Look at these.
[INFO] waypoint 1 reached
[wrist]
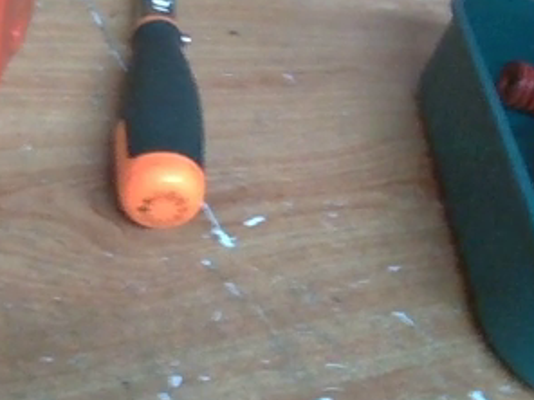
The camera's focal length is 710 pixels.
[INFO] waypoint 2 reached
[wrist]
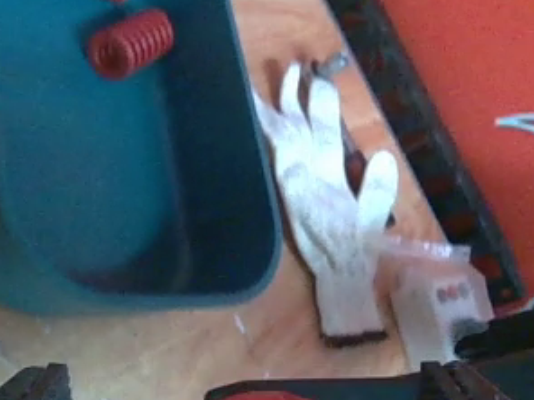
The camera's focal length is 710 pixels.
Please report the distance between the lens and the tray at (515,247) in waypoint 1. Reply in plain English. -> The tray at (515,247) in waypoint 1 has a depth from the camera of 0.294 metres.
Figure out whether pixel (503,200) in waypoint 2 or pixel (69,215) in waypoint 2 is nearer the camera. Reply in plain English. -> Of pixel (69,215) in waypoint 2 and pixel (503,200) in waypoint 2, the one in front from the camera's view is pixel (69,215) in waypoint 2.
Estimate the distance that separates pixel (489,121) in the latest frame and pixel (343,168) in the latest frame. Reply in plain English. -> The Euclidean distance from pixel (489,121) in the latest frame to pixel (343,168) in the latest frame measures 0.223 metres.
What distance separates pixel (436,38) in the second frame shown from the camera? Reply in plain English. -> Along the camera's viewing axis, pixel (436,38) in the second frame shown is 0.709 metres out.
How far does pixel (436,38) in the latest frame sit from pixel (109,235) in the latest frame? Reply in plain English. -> Pixel (436,38) in the latest frame lies at a distance from pixel (109,235) in the latest frame of about 0.458 metres.
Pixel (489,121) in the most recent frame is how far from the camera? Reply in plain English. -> From where the picture was taken, pixel (489,121) in the most recent frame is about 0.702 metres away.
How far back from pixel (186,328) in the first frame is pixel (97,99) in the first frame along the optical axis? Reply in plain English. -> How much farther pixel (97,99) in the first frame is than pixel (186,328) in the first frame from the camera: 0.058 metres.
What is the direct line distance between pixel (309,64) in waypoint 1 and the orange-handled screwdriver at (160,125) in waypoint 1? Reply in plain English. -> The 3D distance between pixel (309,64) in waypoint 1 and the orange-handled screwdriver at (160,125) in waypoint 1 comes to 0.154 metres.
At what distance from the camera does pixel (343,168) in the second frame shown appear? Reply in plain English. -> The z-distance from the camera to pixel (343,168) in the second frame shown is 0.556 metres.
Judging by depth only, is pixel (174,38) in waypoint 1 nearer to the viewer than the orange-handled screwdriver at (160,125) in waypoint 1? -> Nope.
